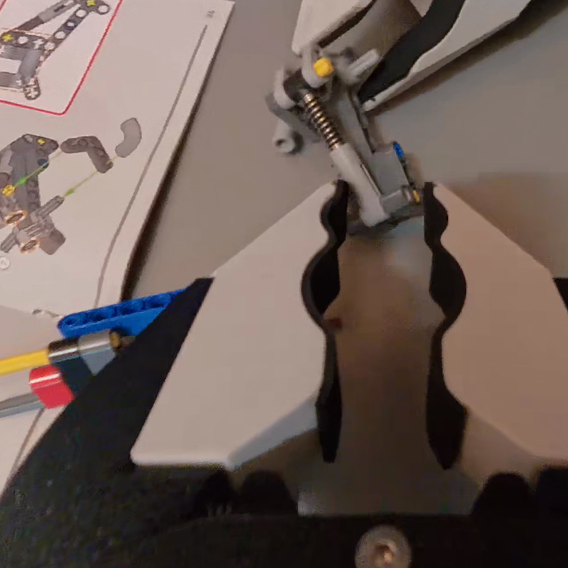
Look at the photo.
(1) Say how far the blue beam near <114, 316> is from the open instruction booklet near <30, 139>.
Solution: 0.082 m
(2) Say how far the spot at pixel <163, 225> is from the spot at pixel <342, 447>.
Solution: 0.099 m
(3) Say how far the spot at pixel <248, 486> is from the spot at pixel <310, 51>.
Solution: 0.121 m
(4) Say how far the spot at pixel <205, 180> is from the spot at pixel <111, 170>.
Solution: 0.032 m
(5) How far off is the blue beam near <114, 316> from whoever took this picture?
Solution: 0.157 m
